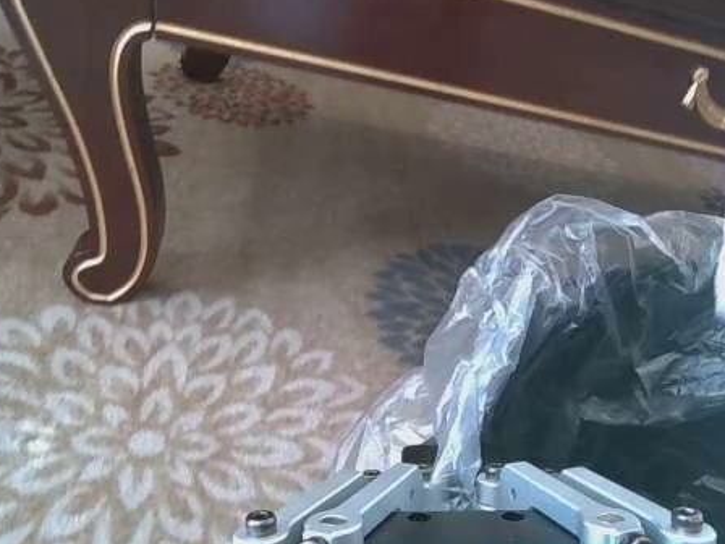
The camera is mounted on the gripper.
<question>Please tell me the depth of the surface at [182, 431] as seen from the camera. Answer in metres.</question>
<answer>0.614 m</answer>
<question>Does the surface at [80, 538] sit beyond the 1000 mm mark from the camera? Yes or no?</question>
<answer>no</answer>
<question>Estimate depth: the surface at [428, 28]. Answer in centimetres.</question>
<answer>57.5 cm</answer>
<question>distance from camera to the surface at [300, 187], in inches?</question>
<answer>41.2 in</answer>
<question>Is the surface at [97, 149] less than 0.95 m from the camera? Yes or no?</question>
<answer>yes</answer>
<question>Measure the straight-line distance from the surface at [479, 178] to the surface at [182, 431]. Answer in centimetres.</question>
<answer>79.7 cm</answer>
